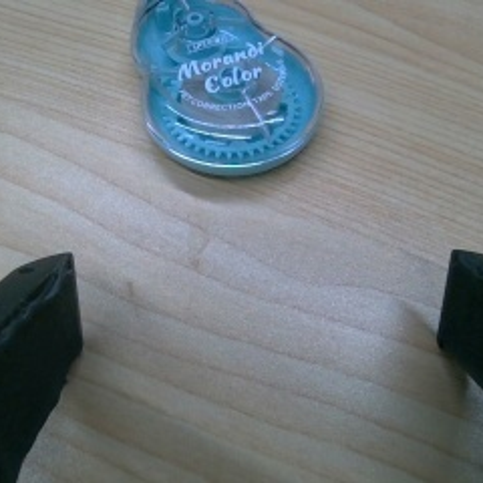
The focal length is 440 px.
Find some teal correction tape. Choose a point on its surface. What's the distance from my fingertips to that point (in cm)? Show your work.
Where the fingertips would meet: pixel (255, 266), depth ≈ 11.2 cm
Teal correction tape: pixel (228, 85), depth ≈ 12.1 cm
Forward = object depth - fingertip depth = 12.1 - 11.2 = 0.9 cm
Right of the fingertips ≈ -0.7 cm
Down from the fingertips ≈ -5.0 cm
Distance = sqrt(forward^2 + right^2 + down^2) = sqrt(0.9^2 + (-0.7)^2 + (-5.0)^2) = 5.1 cm
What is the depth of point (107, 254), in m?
0.112
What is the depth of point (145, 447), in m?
0.090
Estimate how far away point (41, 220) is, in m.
0.117
